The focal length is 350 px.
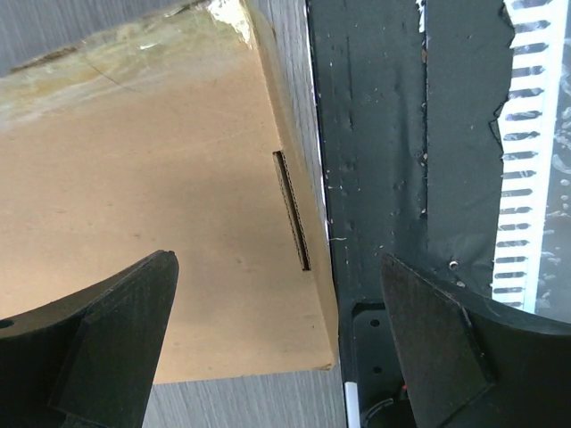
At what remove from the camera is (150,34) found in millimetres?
143

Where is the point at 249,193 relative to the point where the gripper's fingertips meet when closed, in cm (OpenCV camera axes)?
(-1.4, -2.8, 1.2)

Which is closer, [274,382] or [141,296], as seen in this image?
[141,296]

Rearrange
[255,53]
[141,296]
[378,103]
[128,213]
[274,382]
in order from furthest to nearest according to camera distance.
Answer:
[274,382], [378,103], [128,213], [255,53], [141,296]

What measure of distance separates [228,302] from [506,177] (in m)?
0.172

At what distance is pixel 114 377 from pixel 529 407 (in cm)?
9.6

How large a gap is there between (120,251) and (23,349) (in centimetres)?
12.8

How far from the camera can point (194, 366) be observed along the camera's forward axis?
201mm

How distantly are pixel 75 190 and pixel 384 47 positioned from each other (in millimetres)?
178

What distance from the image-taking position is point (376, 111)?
201mm

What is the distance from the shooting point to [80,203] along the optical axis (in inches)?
6.94

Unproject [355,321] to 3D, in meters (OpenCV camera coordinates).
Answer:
(0.049, 0.075, 0.248)

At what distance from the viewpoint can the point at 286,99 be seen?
205mm

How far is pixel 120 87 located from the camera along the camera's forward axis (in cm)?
15.2

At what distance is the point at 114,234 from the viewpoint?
0.179 metres

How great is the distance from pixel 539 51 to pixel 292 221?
156 millimetres

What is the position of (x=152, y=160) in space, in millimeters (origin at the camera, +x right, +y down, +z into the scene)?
(-62, -26, 162)

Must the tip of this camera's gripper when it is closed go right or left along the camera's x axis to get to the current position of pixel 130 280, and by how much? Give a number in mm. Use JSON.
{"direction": "left", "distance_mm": 44}

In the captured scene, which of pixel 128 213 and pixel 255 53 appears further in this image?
pixel 128 213

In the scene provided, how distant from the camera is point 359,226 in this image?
0.225 metres

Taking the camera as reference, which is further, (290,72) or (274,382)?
(274,382)

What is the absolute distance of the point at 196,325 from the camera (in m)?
0.190

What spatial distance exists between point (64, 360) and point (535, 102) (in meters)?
0.233

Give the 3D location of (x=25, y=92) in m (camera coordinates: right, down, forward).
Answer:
(-0.120, -0.057, 0.159)

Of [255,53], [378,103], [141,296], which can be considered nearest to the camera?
[141,296]

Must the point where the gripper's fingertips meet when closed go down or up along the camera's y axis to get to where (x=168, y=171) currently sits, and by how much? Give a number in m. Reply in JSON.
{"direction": "up", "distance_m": 0.039}

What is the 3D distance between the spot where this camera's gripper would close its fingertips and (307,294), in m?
0.035
